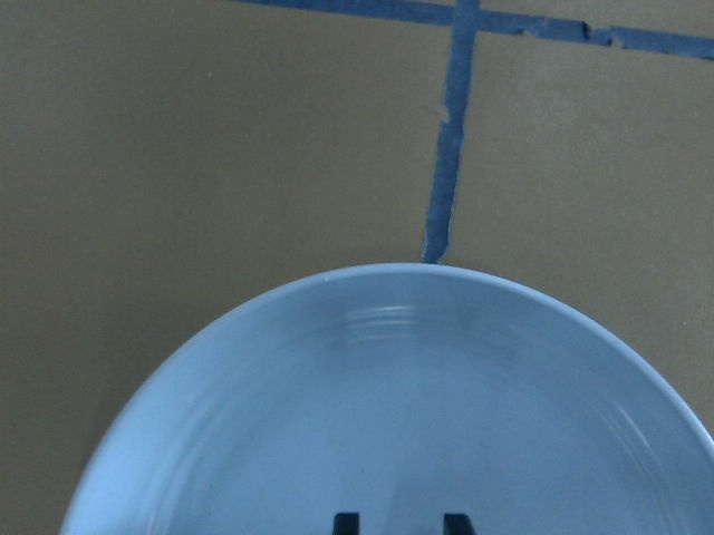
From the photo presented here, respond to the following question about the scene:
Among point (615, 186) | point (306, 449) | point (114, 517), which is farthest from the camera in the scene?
point (615, 186)

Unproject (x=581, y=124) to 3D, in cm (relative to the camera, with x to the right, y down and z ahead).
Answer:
(8.6, -5.4, 19.8)

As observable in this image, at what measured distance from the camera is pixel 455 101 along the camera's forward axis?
0.660ft

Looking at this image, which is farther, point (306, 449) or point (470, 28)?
point (470, 28)

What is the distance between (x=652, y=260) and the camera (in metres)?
0.186

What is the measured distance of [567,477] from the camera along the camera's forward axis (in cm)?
16.8

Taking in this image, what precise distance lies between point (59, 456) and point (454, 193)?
168 millimetres

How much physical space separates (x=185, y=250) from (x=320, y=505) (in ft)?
0.332

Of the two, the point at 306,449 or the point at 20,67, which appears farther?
the point at 20,67

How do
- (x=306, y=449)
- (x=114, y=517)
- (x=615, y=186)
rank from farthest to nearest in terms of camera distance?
(x=615, y=186)
(x=306, y=449)
(x=114, y=517)

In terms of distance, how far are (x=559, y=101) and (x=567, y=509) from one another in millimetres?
147

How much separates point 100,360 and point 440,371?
119mm

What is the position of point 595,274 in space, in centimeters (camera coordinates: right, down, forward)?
(8.5, 0.3, 18.5)

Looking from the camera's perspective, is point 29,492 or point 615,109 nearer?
point 29,492

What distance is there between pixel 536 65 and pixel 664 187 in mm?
68

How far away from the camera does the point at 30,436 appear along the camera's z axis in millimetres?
178

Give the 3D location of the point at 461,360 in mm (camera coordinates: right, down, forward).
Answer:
(35, 32, 174)

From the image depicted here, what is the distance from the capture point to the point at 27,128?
0.667 feet

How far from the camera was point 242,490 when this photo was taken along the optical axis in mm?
169

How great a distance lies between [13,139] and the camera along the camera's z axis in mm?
202

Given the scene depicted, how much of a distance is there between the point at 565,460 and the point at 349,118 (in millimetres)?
144

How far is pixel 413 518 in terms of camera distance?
0.548 ft

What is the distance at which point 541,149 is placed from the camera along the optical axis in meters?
0.196
